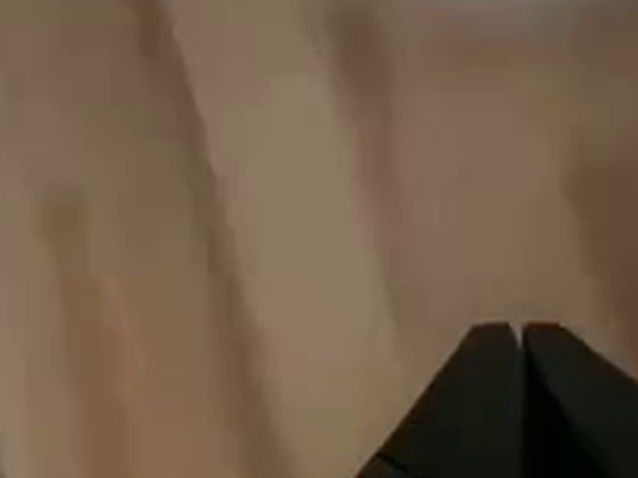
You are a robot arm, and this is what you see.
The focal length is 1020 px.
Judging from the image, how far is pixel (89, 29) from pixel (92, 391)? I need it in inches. 4.1 inches
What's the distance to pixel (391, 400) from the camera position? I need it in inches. 10.1 inches
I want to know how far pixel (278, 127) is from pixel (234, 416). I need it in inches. 3.1 inches
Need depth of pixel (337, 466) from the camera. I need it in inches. 10.3 inches
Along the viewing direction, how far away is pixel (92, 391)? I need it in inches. 11.6 inches
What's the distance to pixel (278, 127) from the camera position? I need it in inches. 10.9 inches
